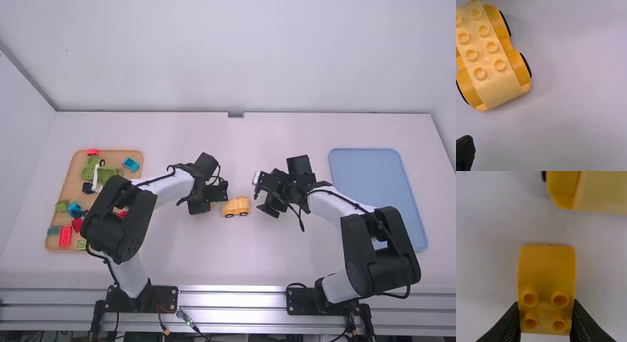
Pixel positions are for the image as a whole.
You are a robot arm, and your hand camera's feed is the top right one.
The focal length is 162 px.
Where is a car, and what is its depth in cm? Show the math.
Pixel: (485, 55)
Edge pixels: (460, 6), (504, 102)
Span in the image = √((504 − 460)² + (102 − 6)²) = 106 px
Actual span ≈ 8.7 cm
Depth = focal length × actual span ÷ span in the image = 162 × 8.7 ÷ 106 = 13.3 cm
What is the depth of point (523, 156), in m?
0.150
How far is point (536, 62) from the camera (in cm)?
17.1
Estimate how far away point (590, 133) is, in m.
0.163
